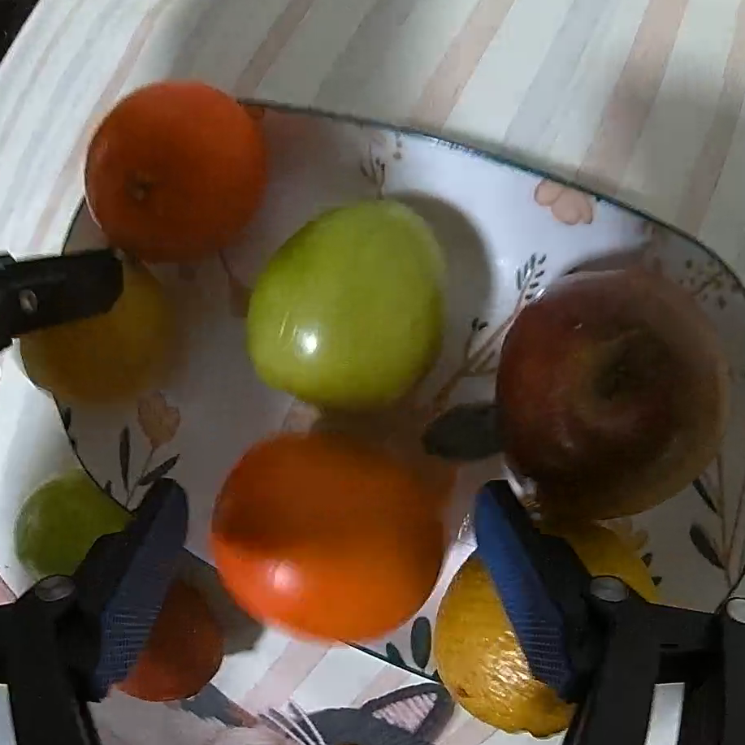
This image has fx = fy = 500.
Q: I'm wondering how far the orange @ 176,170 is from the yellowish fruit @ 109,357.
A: Around 2.3 inches.
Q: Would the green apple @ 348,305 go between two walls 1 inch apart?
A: No.
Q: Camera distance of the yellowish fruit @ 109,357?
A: Around 5.5 inches.
